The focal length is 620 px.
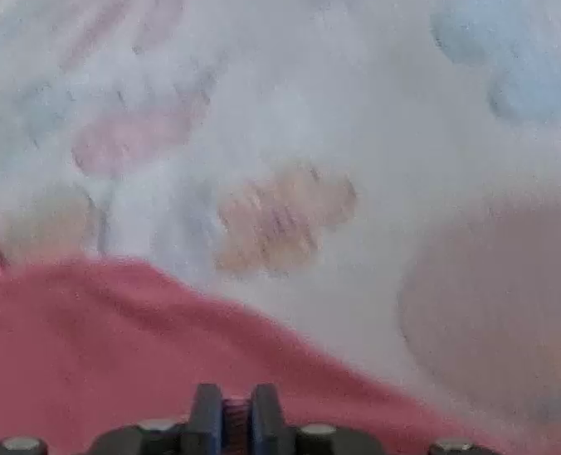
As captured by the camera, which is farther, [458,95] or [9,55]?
[9,55]

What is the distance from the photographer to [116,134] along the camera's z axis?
39.3cm

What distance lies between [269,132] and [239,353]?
125 millimetres

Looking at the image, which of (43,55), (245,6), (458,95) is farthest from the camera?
(43,55)

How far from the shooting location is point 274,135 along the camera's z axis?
320 mm

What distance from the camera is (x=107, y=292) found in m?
0.30

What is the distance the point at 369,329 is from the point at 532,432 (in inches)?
2.93

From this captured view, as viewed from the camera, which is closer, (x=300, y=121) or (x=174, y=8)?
(x=300, y=121)

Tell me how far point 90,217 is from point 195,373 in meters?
0.15

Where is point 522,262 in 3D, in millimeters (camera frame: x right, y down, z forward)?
(87, 12, 211)

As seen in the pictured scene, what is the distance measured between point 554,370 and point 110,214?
25.4cm

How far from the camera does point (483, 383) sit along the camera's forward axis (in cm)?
19.5

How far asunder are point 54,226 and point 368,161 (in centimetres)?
20.2

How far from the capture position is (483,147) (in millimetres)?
251

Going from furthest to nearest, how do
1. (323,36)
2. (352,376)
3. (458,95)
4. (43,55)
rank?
(43,55) > (323,36) > (458,95) > (352,376)

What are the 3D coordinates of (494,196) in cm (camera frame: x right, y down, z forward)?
(8.4, -1.2, 23.4)

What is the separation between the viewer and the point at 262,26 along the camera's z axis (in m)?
0.39

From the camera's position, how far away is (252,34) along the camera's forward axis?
390 millimetres

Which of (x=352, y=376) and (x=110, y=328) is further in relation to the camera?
(x=110, y=328)

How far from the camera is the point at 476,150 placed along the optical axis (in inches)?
9.91

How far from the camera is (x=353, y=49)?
13.03 inches

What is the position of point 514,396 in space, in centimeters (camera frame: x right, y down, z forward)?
(7.7, 5.4, 18.7)

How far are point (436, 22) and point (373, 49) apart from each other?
0.123 ft
